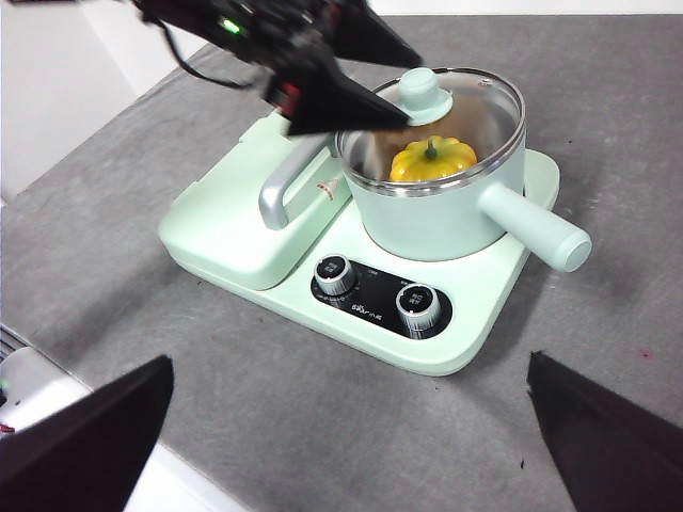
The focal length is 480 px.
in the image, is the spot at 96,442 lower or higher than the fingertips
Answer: The spot at 96,442 is lower in the image.
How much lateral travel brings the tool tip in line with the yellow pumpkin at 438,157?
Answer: My estimate is 78 mm right.
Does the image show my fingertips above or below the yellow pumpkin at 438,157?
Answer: In the image, the fingertips are below the yellow pumpkin at 438,157.
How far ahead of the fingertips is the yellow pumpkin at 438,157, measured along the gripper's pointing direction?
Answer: 327 mm.
